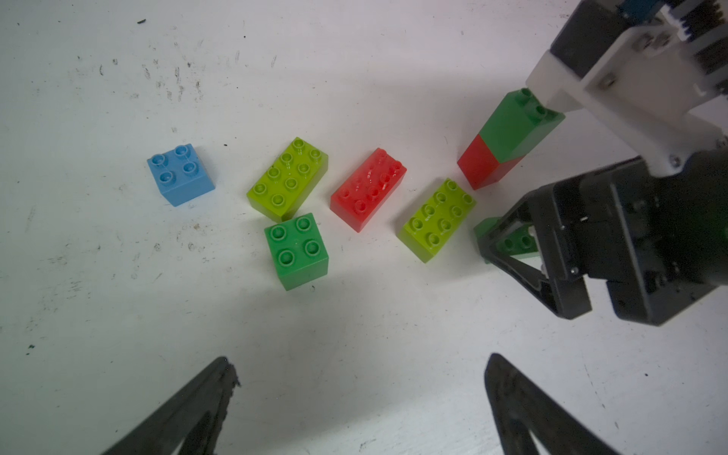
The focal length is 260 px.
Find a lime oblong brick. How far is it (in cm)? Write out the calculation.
Pixel: (281, 190)
Edges: (263, 213), (313, 146)
Size in the image = √((313 - 263)² + (213 - 146)²) = 84 px
True size ≈ 6.5 cm
Depth = focal length × true size / size in the image = 260 × 6.5 / 84 = 20.1 cm
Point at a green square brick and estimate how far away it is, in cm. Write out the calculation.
Pixel: (297, 247)
Edges: (273, 260), (323, 243)
Size in the image = √((323 - 273)² + (260 - 243)²) = 53 px
True size ≈ 3.0 cm
Depth = focal length × true size / size in the image = 260 × 3.0 / 53 = 14.7 cm
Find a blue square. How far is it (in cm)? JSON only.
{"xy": [183, 181], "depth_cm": 18.3}
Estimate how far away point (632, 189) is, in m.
0.110
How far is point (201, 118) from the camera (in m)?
0.231
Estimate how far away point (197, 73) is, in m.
0.251
